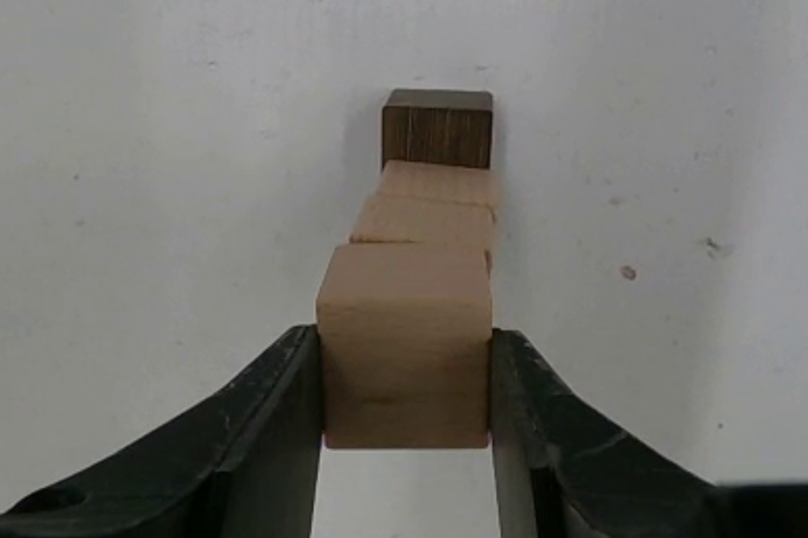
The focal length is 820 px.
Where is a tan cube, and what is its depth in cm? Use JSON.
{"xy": [391, 217], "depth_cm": 17.8}
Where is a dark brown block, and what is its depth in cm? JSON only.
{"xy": [433, 127], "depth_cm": 21.5}
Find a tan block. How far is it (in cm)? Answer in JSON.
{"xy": [404, 318], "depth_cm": 14.2}
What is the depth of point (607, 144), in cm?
24.4
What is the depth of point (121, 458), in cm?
8.9
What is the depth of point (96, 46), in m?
0.241
